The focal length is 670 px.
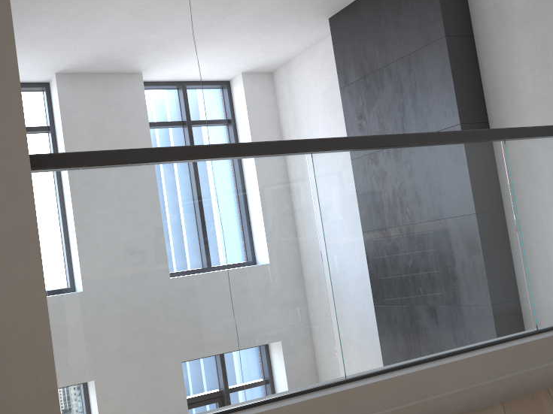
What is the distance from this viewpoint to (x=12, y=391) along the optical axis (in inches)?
70.6

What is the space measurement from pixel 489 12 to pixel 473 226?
3291 mm

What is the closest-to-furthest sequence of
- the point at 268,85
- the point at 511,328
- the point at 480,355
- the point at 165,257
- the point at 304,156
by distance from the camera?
1. the point at 165,257
2. the point at 304,156
3. the point at 480,355
4. the point at 511,328
5. the point at 268,85

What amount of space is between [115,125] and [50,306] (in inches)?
225

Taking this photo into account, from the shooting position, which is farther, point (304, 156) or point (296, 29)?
point (296, 29)

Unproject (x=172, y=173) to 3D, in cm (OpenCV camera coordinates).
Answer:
(-35, -11, 221)

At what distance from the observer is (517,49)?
534 centimetres

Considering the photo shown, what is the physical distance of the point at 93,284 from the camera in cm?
203

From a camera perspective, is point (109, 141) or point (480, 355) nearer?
point (480, 355)

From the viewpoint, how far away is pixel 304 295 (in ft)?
7.86

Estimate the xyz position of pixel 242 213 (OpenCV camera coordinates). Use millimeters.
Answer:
(-118, 24, 2319)

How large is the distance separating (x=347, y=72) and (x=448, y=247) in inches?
166

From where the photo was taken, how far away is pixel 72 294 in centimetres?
200

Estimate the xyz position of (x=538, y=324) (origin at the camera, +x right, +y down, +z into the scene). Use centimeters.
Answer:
(113, 51, 295)

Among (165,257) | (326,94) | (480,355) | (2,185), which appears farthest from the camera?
(326,94)

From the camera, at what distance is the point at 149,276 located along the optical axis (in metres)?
2.12

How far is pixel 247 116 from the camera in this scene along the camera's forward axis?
27.2 ft

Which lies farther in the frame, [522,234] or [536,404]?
[522,234]

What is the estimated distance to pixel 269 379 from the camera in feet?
7.49

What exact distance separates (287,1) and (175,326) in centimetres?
469

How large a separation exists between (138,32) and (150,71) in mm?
1282

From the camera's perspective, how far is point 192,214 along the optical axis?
7.30ft

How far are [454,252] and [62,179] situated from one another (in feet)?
5.23
